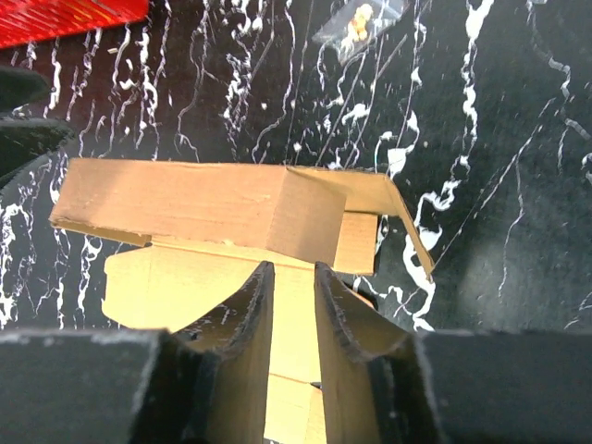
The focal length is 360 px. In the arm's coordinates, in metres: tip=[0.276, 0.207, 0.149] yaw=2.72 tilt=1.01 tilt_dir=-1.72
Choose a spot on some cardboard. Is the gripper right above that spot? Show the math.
Cardboard: at (208, 219)
Spot straight below the gripper: (367, 265)
Offset right in the image ≈ -0.065 m
Offset up in the image ≈ 0.029 m
Image right, in the arm's axes = (cos(yaw), sin(yaw)) = (cos(2.72), sin(2.72)) = (-0.912, 0.409)
Image up, in the arm's axes = (-sin(yaw), cos(yaw)) = (-0.409, -0.912)
Move = offset right × image right + offset up × image up = -0.065 × (-0.912, 0.409) + 0.029 × (-0.409, -0.912) = (0.047, -0.053) m
New position = tip + move = (0.276, 0.207) + (0.047, -0.053) = (0.323, 0.154) m
Length of the move = √(0.047² + (-0.053)²) = 0.071 m
Lined up (within 0.02 m)? 0.071 ≥ 0.02, so no
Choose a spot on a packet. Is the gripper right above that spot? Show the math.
Packet: at (363, 18)
Spot straight below the gripper: (367, 265)
Offset right in the image ≈ 0.003 m
Offset up in the image ≈ 0.189 m
Image right, in the arm's axes = (cos(yaw), sin(yaw)) = (cos(2.72), sin(2.72)) = (-0.912, 0.409)
Image up, in the arm's axes = (-sin(yaw), cos(yaw)) = (-0.409, -0.912)
Move = offset right × image right + offset up × image up = 0.003 × (-0.912, 0.409) + 0.189 × (-0.409, -0.912) = (-0.080, -0.171) m
New position = tip + move = (0.276, 0.207) + (-0.080, -0.171) = (0.196, 0.036) m
Length of the move = √((-0.080)² + (-0.171)²) = 0.189 m
Lined up (within 0.02 m)? 0.189 ≥ 0.02, so no
